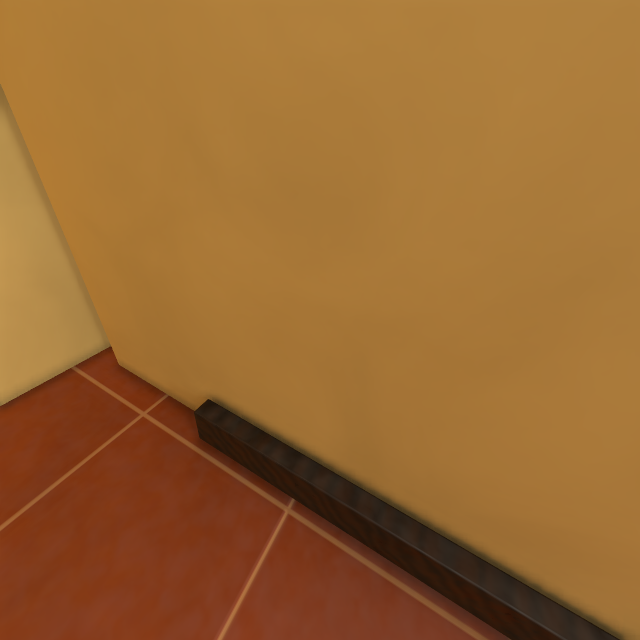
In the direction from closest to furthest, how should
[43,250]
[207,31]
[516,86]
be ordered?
[516,86]
[207,31]
[43,250]

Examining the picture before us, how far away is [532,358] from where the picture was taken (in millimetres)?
303

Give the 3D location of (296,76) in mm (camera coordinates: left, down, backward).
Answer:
(23, -243, -272)

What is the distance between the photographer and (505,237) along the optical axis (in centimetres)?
26.0

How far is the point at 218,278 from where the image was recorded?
1.545ft

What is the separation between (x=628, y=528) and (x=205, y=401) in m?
0.77

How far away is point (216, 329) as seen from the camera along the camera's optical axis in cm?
54.8

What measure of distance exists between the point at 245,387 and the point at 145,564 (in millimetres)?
375

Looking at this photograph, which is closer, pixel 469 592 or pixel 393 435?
pixel 393 435

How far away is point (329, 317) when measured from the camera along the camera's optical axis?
0.40m

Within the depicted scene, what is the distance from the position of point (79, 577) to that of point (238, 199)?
0.73 m

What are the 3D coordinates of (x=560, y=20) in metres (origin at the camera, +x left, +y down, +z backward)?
(-0.164, -0.205, -0.186)

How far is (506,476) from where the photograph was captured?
0.40 meters

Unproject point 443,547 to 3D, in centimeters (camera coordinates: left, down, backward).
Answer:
(-23.5, 43.2, -51.9)

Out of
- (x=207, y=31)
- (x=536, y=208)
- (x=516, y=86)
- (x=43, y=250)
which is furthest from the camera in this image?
(x=43, y=250)

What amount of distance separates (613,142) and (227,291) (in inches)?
18.71

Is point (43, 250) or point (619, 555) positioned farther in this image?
point (43, 250)

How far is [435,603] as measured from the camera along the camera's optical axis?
0.54 m

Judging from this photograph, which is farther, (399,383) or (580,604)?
(580,604)

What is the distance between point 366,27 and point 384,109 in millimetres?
61

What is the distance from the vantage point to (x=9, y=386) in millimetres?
735

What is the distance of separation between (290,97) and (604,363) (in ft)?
1.38

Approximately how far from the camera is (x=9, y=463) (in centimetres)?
63.1
